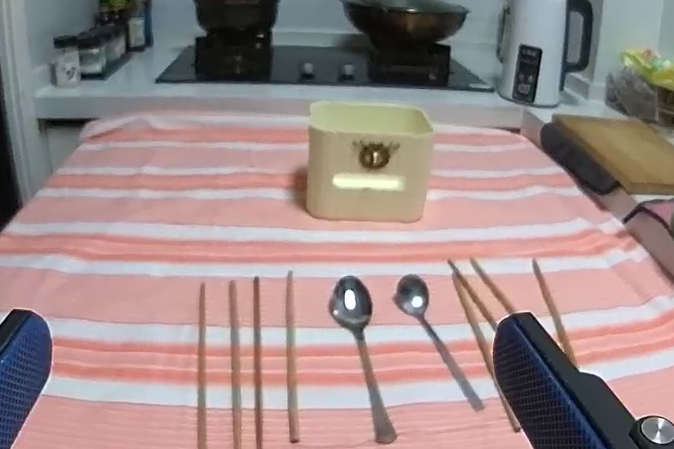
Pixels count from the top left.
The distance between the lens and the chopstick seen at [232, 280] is fifty-seven centimetres.
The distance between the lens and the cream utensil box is sixty-six centimetres.
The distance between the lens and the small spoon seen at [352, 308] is fifty-one centimetres.
